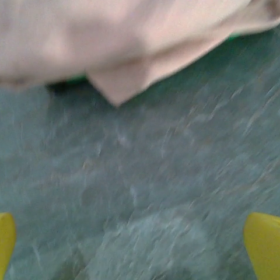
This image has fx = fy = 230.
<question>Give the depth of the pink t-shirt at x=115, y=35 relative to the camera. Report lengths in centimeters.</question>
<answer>about 13.1 centimeters</answer>
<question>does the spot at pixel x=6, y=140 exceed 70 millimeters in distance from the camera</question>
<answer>yes</answer>
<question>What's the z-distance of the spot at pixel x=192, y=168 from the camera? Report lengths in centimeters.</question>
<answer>about 14.4 centimeters</answer>
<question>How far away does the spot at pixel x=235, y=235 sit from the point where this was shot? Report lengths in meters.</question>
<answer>about 0.121 meters</answer>
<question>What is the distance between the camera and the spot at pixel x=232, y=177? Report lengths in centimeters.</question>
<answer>about 13.8 centimeters</answer>
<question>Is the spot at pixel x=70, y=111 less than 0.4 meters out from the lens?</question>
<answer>yes</answer>
